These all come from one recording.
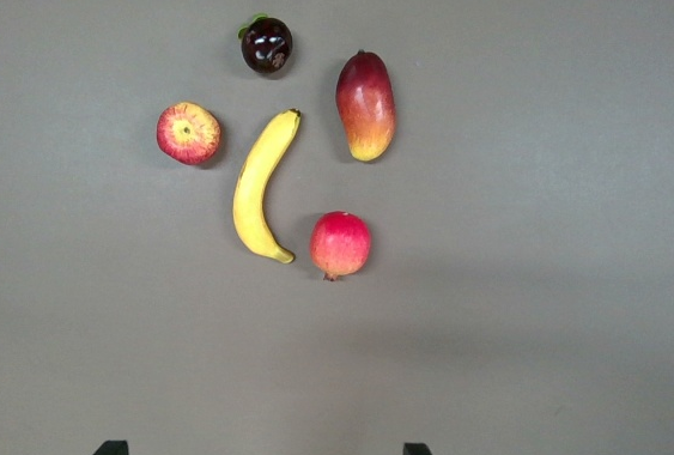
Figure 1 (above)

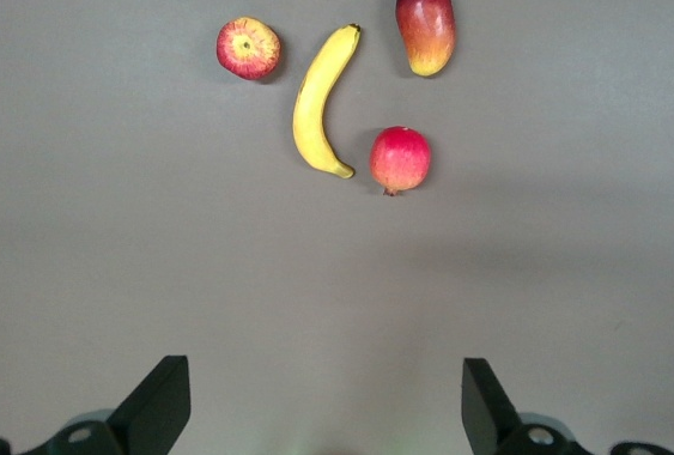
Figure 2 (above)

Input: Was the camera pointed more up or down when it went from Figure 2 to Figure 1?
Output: up
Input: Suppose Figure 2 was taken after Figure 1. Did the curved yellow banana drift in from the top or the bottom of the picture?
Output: the bottom
